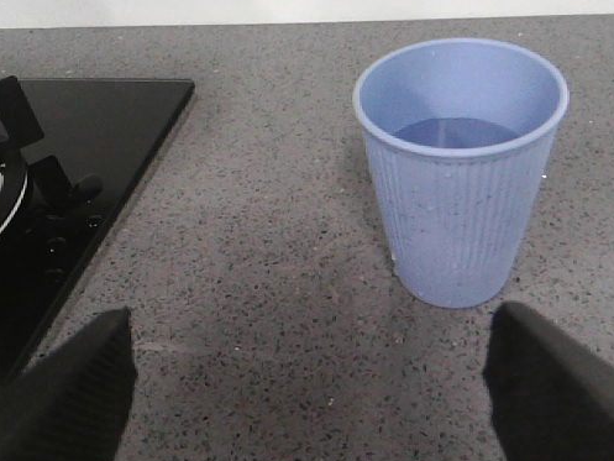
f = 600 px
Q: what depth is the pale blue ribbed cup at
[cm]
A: 23.0
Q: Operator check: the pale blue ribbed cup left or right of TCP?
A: right
